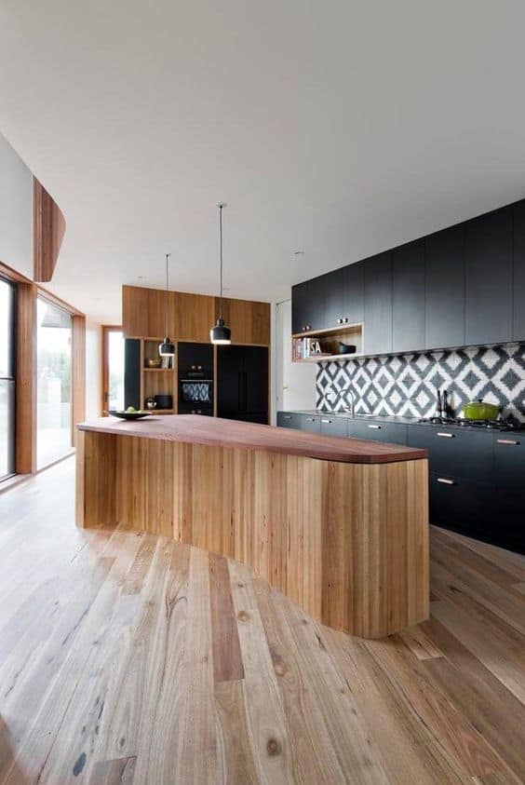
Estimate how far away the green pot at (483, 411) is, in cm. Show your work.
Edge pixels: (462, 410), (500, 411)
True size: about 32.1 cm
Apparent size = sqrt((500 - 462)^2 + (411 - 410)^2) = 38 px
Focal length: about 430 px
Distance from the camera = focal length * true size / apparent size = 430 * 32.1 / 38 = 363.2 cm
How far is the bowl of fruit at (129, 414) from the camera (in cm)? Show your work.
Edge pixels: (108, 414), (150, 414)
True size: about 36.5 cm
Apparent size = 150 - 108 = 42 px
Distance from the camera = focal length * true size / apparent size = 430 * 36.5 / 42 = 373.7 cm
